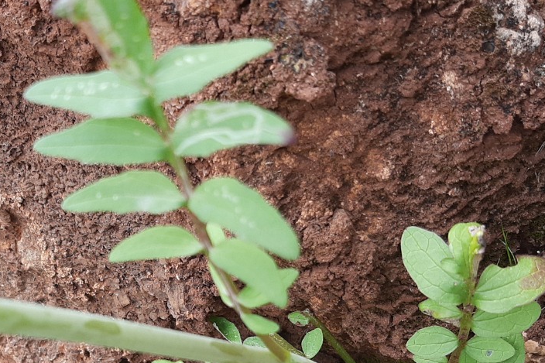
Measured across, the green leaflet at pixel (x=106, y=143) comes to 1cm.
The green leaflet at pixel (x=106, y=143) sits 18cm from the camera.
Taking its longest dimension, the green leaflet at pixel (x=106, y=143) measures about 3cm.
